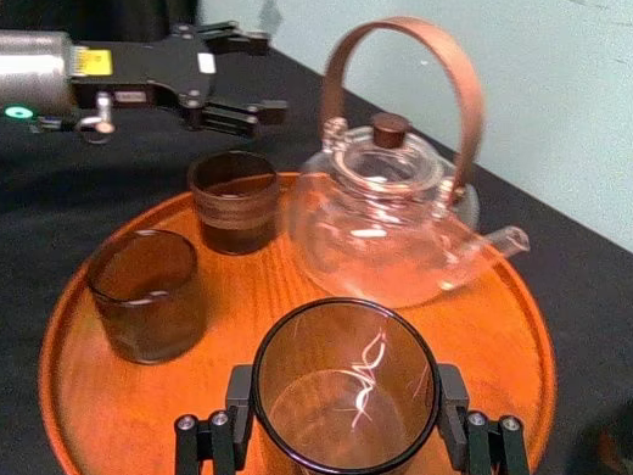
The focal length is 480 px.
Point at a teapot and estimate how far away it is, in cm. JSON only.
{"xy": [382, 217], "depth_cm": 31.8}
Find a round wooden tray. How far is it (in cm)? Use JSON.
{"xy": [110, 409], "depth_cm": 27.9}
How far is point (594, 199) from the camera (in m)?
0.444
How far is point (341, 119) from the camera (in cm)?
36.4
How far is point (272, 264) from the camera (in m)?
0.385
